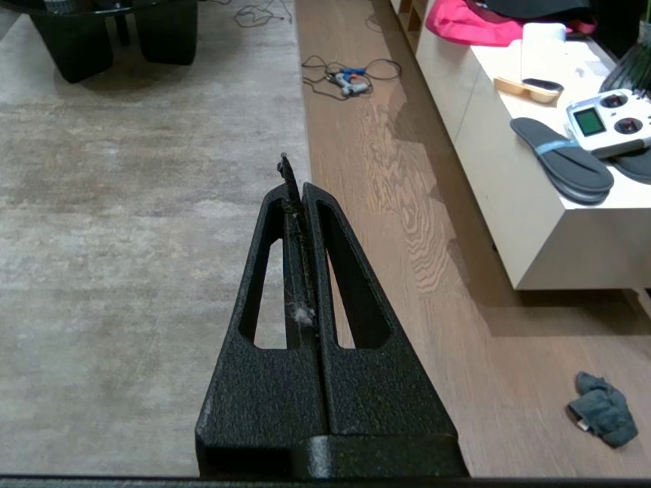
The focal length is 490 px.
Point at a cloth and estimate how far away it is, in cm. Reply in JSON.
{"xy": [603, 408], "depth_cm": 106.0}
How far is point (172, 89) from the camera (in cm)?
200.6
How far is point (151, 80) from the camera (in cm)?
205.8
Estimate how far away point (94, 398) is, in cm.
115.8
